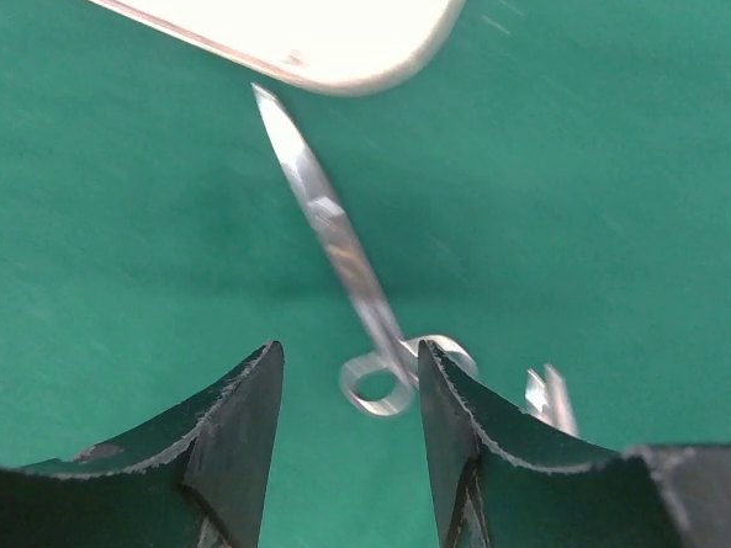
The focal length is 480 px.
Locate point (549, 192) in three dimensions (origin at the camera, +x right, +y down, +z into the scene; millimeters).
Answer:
(64, -28, 165)

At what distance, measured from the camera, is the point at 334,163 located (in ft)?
0.53

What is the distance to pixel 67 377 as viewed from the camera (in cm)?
20.1

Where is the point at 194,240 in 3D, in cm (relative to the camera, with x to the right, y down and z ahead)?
(-6.1, -1.2, 17.4)

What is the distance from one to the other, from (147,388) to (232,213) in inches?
3.52

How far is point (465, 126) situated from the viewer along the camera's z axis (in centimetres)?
15.6

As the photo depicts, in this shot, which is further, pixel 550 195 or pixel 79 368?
pixel 79 368

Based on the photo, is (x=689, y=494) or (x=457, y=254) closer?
(x=689, y=494)

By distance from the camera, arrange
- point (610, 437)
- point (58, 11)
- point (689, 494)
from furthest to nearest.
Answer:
point (610, 437)
point (58, 11)
point (689, 494)

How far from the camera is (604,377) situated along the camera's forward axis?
0.20 m

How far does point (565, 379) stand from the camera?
0.658 ft

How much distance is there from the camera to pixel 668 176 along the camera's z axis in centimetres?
16.2

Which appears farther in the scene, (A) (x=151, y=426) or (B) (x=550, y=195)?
(B) (x=550, y=195)

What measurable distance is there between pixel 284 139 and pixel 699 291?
0.17 meters

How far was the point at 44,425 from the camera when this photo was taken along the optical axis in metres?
0.21

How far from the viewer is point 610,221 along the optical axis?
6.68 inches

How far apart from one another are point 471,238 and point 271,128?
7.9 centimetres

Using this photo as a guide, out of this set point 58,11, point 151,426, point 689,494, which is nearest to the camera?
point 689,494

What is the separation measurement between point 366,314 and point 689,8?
145mm

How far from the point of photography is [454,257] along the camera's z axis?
17.6 centimetres

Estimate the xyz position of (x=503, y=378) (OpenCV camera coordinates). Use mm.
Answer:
(58, 44, 200)

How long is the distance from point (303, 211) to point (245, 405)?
0.08 meters

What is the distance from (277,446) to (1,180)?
148 millimetres
